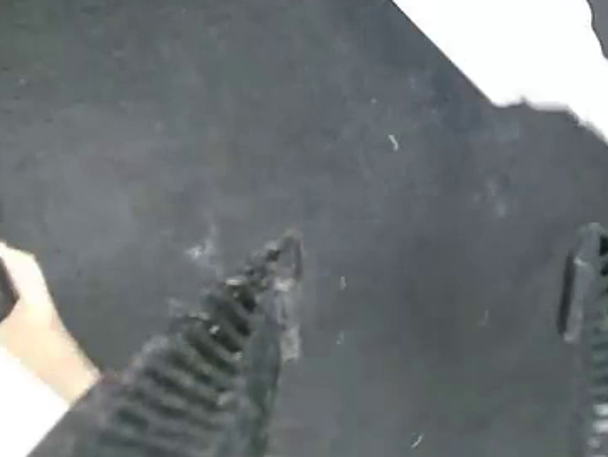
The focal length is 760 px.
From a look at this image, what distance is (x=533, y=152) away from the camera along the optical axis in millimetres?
197

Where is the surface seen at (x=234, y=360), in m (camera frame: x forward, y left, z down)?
(0.102, 0.009, 0.017)

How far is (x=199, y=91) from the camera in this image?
0.187 m

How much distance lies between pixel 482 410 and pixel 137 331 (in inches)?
4.12

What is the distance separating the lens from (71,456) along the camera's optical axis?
0.087 meters

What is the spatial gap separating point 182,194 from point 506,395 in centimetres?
11.4

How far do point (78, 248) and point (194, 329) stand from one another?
10.6 centimetres

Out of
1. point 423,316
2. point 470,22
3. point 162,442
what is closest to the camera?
point 162,442

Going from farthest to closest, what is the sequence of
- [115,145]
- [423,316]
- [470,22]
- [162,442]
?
[423,316], [115,145], [470,22], [162,442]

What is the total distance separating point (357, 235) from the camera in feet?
0.676

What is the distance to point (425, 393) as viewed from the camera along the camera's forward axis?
23.0 centimetres

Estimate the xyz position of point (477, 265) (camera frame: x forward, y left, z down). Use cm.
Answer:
(21.2, -4.8, 1.0)

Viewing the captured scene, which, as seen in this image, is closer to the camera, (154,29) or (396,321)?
(154,29)

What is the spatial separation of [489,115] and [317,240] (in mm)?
56

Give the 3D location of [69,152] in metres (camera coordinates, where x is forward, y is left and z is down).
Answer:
(0.192, 0.057, -0.019)

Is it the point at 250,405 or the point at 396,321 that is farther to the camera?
the point at 396,321

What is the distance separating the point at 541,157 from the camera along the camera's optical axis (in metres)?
0.198

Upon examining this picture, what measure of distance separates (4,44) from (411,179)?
0.337ft

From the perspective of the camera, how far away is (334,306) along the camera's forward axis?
21.5cm

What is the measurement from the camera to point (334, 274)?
0.691 feet

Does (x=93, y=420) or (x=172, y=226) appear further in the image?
(x=172, y=226)

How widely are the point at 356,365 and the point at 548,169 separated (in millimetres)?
78

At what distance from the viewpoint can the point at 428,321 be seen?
0.719 feet
